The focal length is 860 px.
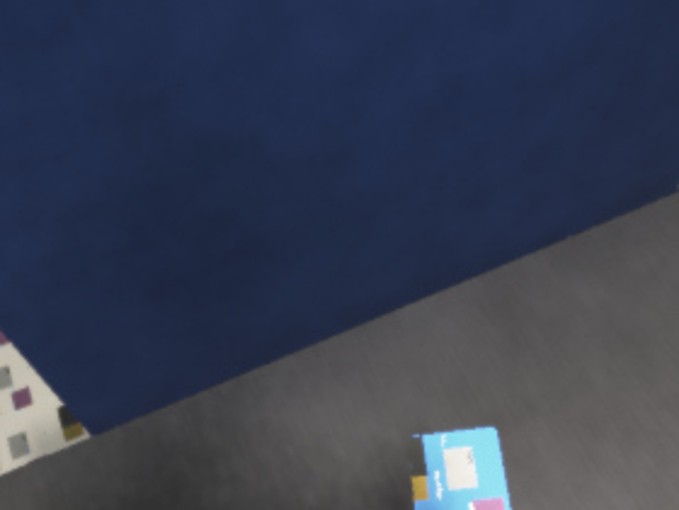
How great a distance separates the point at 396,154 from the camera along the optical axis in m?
0.842

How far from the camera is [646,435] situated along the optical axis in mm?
493

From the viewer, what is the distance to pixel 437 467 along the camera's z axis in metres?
0.496

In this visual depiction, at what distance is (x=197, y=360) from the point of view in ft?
3.178

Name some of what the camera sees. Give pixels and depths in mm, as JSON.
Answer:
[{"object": "card", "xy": [461, 503], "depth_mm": 481}]

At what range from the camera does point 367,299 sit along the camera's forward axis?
1.013m

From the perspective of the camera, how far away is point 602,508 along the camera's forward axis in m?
0.470
